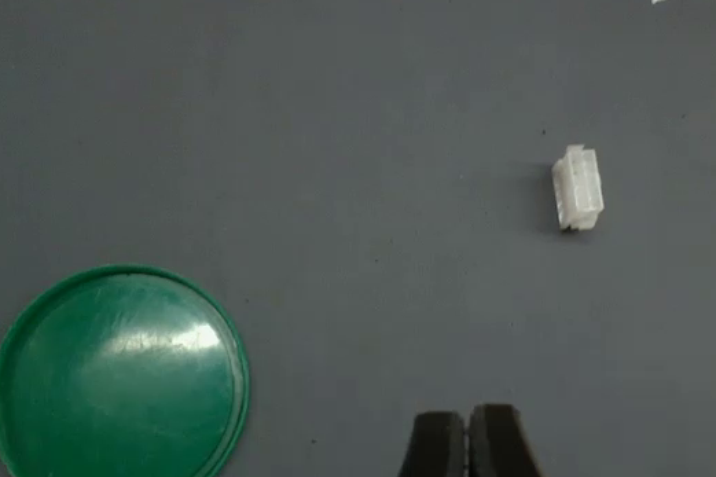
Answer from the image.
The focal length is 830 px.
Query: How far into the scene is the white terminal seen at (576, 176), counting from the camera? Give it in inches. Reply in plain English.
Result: The distance from the camera to the white terminal seen at (576, 176) is 11.6 inches.
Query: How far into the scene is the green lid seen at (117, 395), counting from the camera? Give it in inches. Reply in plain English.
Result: The distance from the camera to the green lid seen at (117, 395) is 11.5 inches.
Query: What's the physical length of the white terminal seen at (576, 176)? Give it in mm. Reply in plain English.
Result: The span of the white terminal seen at (576, 176) along its longest direction is 30 millimeters.
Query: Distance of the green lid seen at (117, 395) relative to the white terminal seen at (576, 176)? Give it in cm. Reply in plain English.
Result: Between the white terminal seen at (576, 176) and the green lid seen at (117, 395), the distance is 17.8 centimeters.
